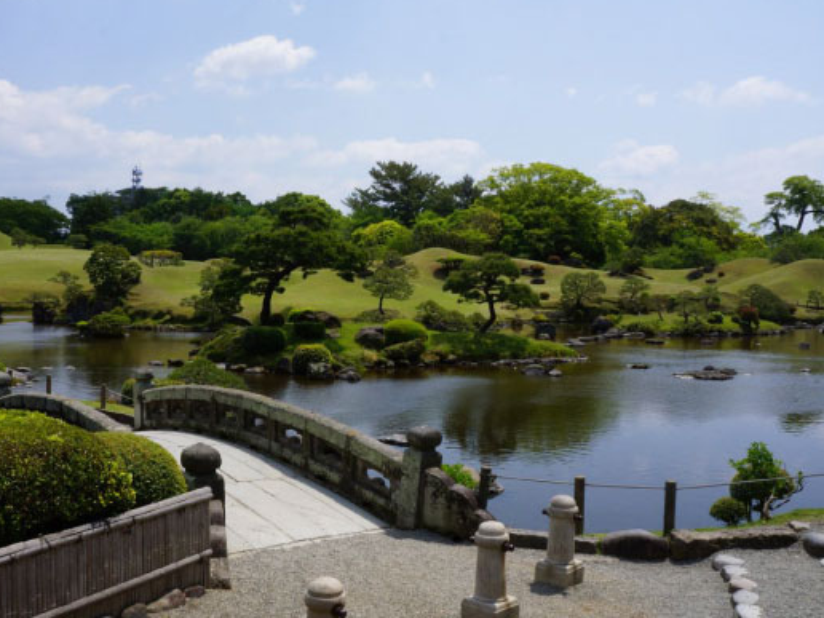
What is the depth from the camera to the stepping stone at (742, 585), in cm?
1000.0
